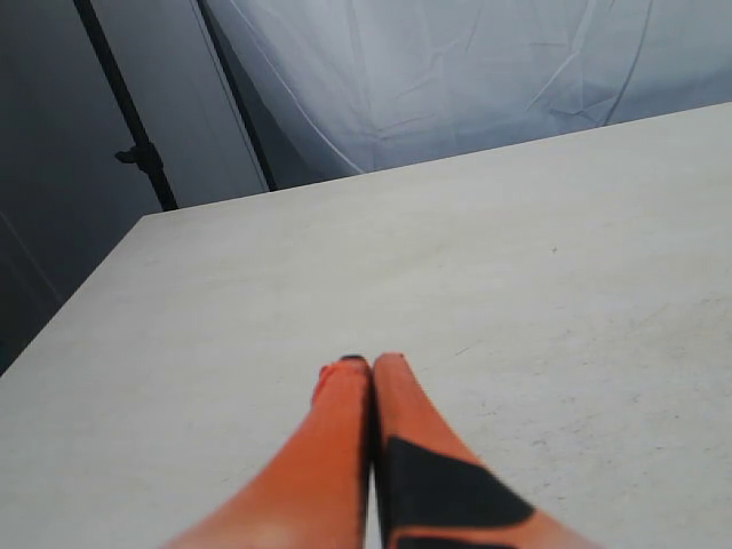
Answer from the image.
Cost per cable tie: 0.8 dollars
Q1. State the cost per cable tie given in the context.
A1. Each cable tie costs 0.8 dollars.

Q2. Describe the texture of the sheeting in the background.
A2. Creased and wrinkled

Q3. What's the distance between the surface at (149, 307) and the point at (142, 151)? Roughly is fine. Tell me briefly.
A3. roughly 33 centimetres

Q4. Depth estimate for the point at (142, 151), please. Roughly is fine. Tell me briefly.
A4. Its depth is about 81 centimetres.

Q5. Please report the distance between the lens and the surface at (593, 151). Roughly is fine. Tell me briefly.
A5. 63 centimetres, roughly.

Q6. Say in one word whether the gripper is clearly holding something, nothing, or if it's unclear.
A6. Unclear

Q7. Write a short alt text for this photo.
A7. An orange and black gripper reaches over a pale tabletop with plastic sheeting behind it.

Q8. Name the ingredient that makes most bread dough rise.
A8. Yeast

